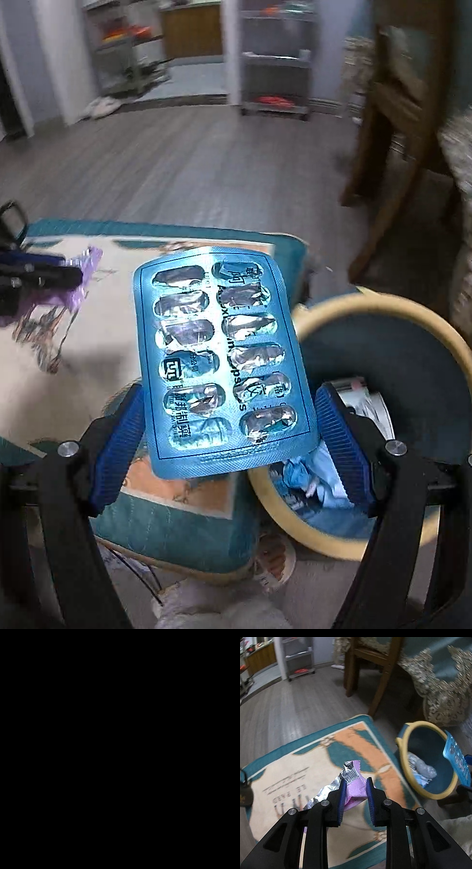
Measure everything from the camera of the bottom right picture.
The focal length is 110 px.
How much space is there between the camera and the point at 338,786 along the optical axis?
0.154 metres

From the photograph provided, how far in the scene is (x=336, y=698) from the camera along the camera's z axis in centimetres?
76.6

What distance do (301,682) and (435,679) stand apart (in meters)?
1.203

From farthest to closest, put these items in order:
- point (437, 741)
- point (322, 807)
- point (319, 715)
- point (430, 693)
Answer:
point (319, 715) > point (437, 741) > point (430, 693) > point (322, 807)

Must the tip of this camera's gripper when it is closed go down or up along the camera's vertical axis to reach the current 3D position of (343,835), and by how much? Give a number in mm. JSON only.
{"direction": "down", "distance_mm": 154}

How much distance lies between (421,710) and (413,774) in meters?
0.273

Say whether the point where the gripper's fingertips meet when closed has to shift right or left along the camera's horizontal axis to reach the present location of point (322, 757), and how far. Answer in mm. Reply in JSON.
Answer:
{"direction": "left", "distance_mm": 92}

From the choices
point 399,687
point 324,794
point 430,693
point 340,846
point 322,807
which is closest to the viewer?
point 322,807

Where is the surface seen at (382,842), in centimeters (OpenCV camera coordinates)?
(6.2, 21.5, 19.4)

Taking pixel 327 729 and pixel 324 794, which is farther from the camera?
pixel 327 729

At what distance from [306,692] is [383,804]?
1.034 metres

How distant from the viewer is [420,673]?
0.262 meters

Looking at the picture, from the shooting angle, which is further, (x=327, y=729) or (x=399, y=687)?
(x=399, y=687)

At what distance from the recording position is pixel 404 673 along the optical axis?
374 mm

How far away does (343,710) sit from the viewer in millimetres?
705

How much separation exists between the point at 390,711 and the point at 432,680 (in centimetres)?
51.4

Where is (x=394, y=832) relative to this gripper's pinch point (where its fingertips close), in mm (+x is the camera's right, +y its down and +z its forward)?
(21, 9, -82)

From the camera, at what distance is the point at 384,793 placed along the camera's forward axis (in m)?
0.090

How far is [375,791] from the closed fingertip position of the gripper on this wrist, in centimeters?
4.0

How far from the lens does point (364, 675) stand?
102.6 cm

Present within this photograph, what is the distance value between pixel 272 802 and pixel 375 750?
1.077ft

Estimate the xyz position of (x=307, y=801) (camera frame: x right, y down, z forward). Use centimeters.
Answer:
(-11.6, 11.5, 22.9)

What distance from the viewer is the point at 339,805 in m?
0.080

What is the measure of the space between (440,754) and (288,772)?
0.542 meters

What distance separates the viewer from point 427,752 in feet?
1.373

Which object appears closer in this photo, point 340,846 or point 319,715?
point 340,846

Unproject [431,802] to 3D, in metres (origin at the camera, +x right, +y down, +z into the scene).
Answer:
(0.417, 0.272, 0.459)
